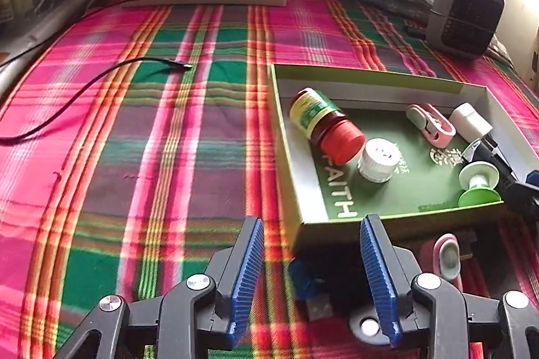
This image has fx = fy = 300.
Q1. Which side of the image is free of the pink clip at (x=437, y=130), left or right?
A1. left

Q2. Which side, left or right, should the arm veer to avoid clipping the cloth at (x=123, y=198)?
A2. right

